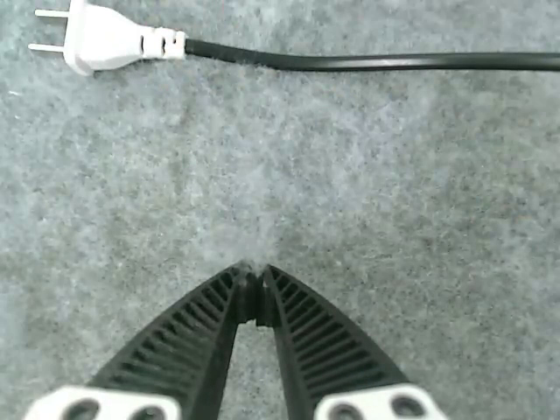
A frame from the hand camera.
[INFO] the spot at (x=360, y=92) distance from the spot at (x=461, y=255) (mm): 67
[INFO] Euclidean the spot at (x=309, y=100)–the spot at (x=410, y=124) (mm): 37
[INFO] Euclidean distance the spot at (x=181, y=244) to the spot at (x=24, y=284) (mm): 53
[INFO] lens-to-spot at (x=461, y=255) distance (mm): 136
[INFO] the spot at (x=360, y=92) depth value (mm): 141
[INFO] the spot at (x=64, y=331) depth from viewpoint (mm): 130
